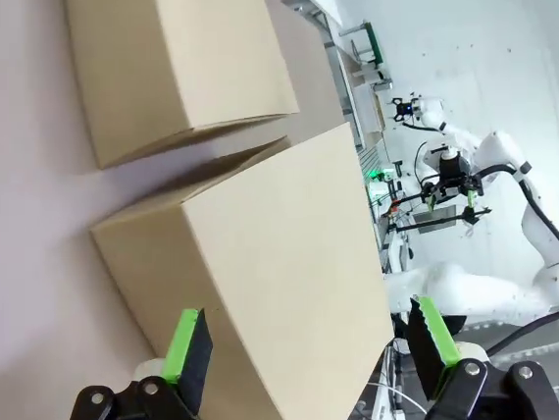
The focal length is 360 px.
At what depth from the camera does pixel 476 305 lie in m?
0.76

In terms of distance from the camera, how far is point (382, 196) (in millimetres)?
1942

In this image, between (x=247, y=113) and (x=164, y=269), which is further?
(x=247, y=113)

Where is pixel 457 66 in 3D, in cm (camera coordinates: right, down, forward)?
(165.5, -136.4, 286.6)

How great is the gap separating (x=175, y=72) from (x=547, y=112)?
3678mm

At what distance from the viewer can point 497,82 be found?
2.75 m

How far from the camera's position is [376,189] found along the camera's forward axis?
1.95m

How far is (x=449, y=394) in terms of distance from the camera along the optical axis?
7.6 centimetres

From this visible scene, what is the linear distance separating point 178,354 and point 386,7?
3598 millimetres

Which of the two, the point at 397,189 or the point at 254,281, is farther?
the point at 397,189

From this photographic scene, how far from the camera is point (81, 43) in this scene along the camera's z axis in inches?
8.00

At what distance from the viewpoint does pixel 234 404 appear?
0.23 metres

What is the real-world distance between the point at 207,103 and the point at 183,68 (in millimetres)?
27

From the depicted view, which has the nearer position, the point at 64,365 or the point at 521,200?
the point at 64,365

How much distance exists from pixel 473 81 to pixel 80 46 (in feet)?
11.34

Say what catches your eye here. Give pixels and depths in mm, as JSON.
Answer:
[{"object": "box", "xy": [273, 276], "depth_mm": 234}]

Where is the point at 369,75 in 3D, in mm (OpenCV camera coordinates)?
(615, -939, 2298)

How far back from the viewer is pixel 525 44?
8.312 ft
